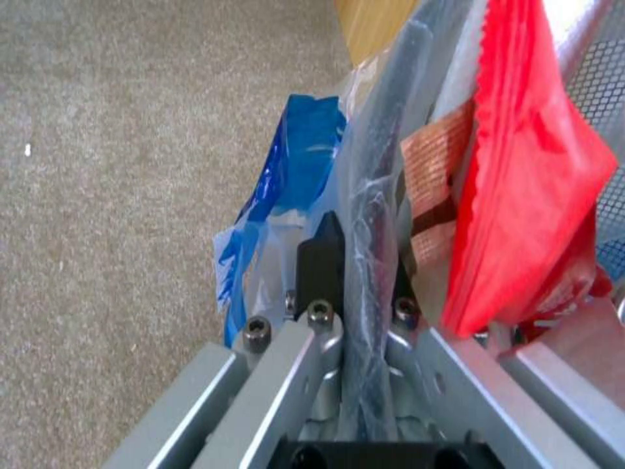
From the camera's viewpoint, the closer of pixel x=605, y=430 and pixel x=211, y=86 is pixel x=605, y=430.
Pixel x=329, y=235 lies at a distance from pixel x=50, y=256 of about 34.5 centimetres.
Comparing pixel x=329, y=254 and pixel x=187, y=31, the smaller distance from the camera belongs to pixel x=329, y=254.
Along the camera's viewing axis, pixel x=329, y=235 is 12.3 centimetres out.
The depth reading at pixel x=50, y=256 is 32.7 centimetres.
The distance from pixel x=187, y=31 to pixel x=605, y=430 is 53.9 centimetres.
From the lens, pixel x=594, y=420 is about 6.4 centimetres away.
